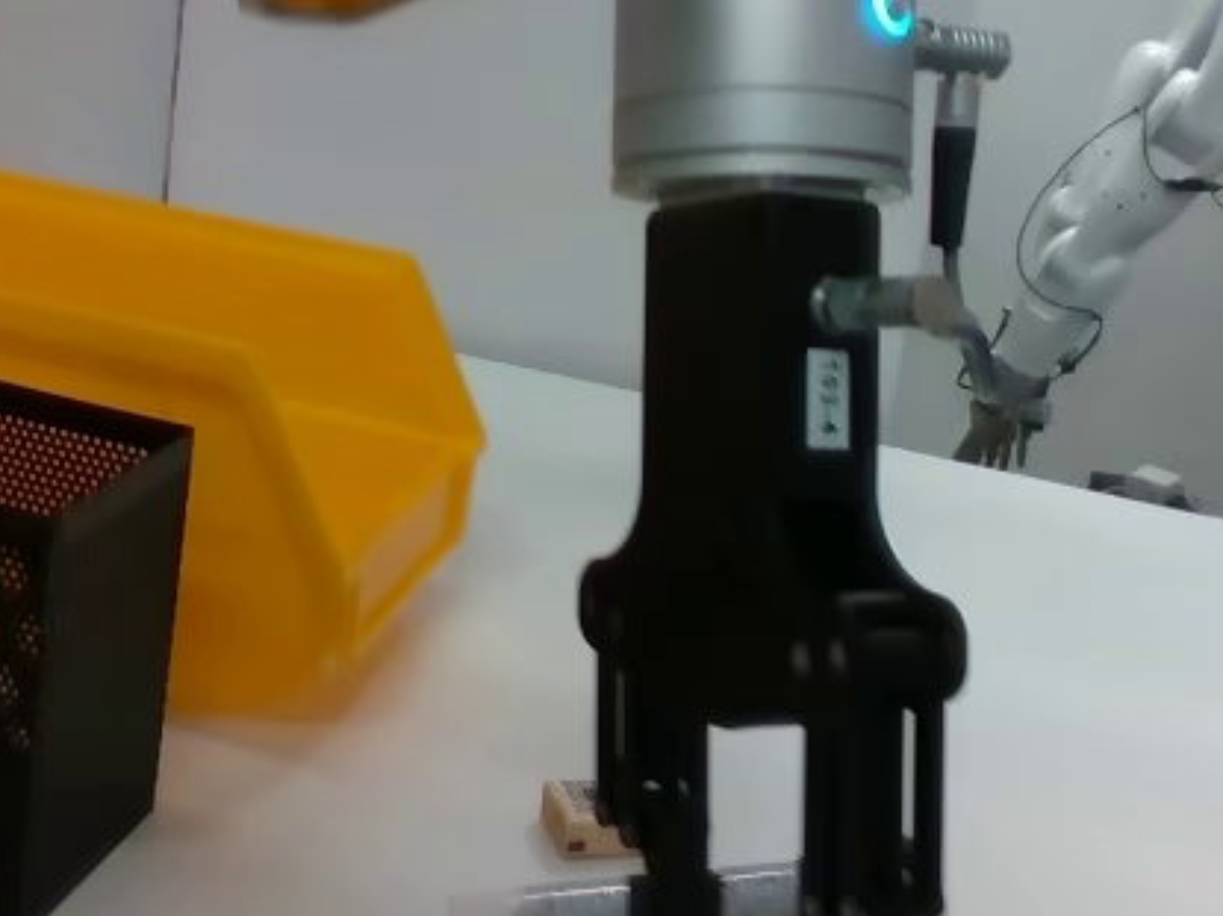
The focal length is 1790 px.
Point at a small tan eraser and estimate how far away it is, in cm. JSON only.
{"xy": [561, 799], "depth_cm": 49.3}
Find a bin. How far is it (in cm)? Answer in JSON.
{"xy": [299, 349], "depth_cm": 62.5}
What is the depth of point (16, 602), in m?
0.398
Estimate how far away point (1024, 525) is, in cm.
79.6
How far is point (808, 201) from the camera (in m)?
0.299
